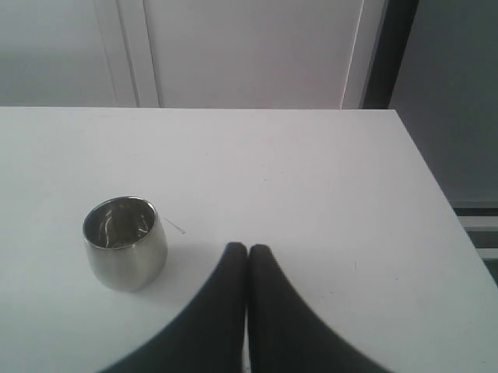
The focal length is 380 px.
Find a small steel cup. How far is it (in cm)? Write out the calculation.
Location: (123, 233)
Edge pixels: (113, 199), (138, 288)
Apparent span = √((138 - 113)² + (288 - 199)²) = 92 px
Real span ≈ 9.3 cm
Distance = focal length × real span / apparent span = 380 × 9.3 / 92 = 38.4 cm
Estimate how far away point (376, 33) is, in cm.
96.6
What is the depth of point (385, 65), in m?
0.973
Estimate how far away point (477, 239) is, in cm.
132.2
